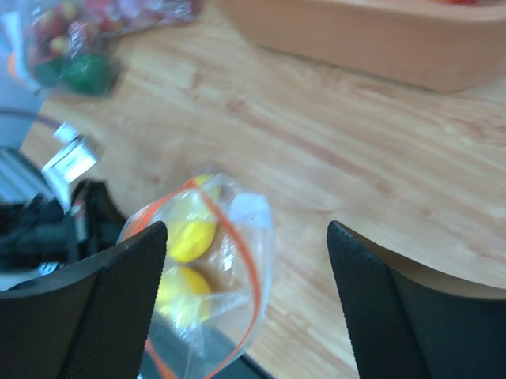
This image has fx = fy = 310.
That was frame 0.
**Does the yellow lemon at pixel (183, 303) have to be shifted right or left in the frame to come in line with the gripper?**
Right.

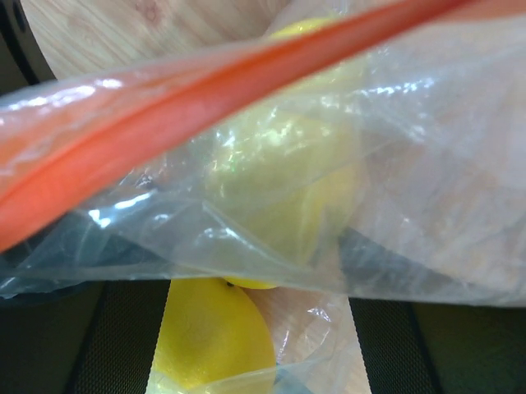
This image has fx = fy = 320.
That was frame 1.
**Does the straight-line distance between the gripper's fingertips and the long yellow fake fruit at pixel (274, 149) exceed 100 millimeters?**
Nope.

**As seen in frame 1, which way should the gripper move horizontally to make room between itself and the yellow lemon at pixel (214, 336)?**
Right.

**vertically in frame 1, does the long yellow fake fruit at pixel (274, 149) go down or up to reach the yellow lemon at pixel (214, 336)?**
Down.

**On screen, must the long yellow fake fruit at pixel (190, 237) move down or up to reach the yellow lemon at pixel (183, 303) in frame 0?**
Down.

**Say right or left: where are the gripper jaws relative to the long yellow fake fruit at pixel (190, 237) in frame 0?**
Right.

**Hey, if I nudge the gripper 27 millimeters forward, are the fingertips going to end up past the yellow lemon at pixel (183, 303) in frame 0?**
Nope.

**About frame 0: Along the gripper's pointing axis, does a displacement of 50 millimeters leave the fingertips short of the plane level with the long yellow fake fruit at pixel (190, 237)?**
Yep.

